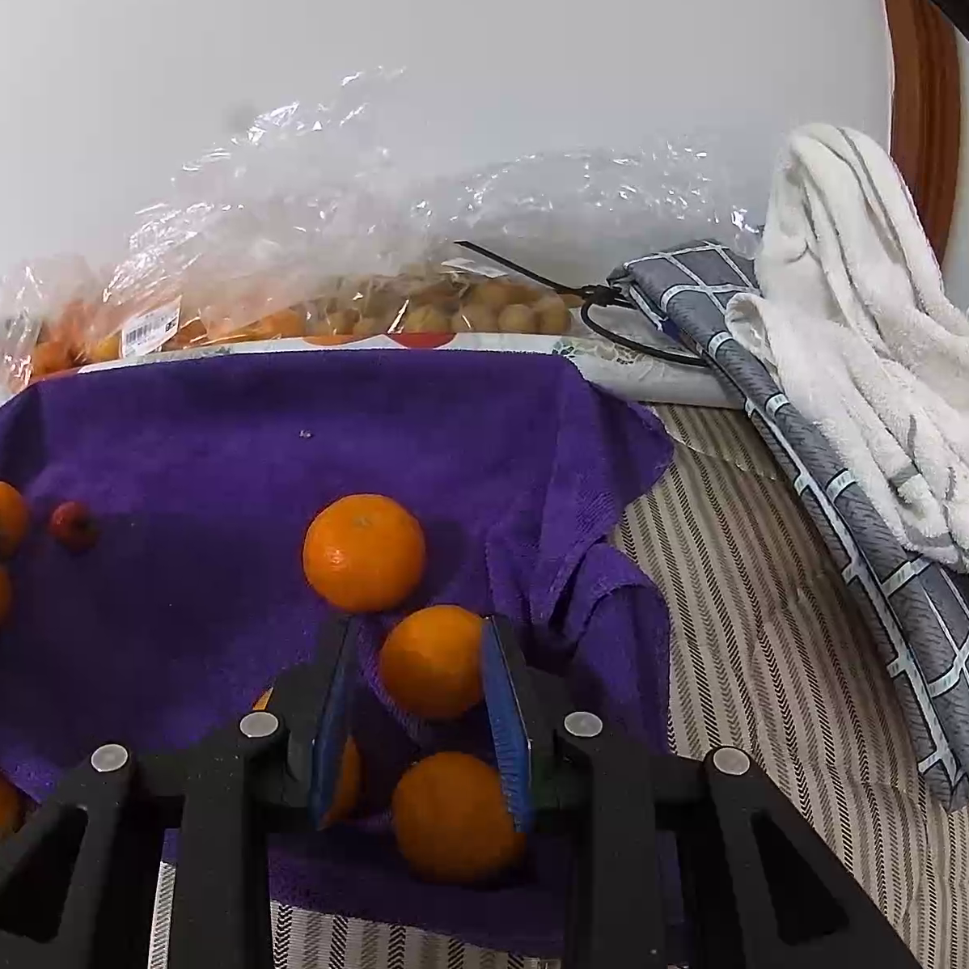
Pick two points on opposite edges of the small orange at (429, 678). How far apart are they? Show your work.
Actual size ≈ 3.1 cm
Edge pixels: (429, 720), (431, 606)
Size in pixels = √((431 - 429)² + (720 - 606)²) = 114 px
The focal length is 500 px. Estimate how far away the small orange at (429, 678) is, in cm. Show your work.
Depth = focal length · actual size / size in pixels = 500 · 3.1 / 114 = 13.6 cm
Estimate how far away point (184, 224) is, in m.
0.29
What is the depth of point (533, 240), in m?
0.26
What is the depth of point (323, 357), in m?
0.22
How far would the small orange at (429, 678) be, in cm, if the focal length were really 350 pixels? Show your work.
Depth = focal length · actual size / size in pixels = 350 · 3.1 / 114 = 9.5 cm
